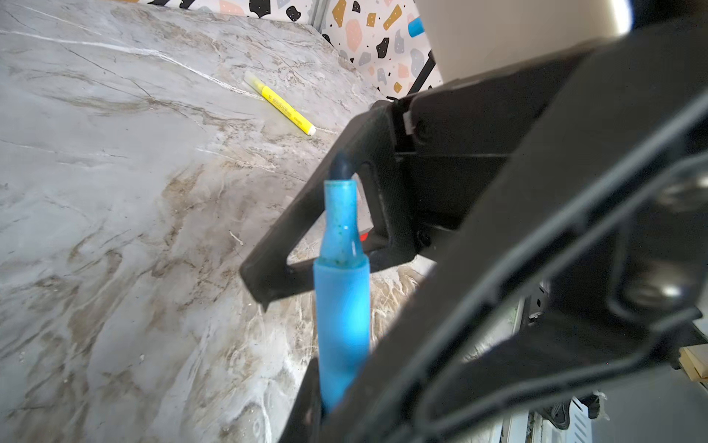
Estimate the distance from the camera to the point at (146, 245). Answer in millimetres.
208 millimetres

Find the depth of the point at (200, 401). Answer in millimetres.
172 millimetres

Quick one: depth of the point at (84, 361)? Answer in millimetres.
158 millimetres

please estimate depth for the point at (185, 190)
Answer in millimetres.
249 millimetres

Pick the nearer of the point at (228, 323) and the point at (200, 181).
the point at (228, 323)

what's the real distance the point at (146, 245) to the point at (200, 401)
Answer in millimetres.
124 millimetres

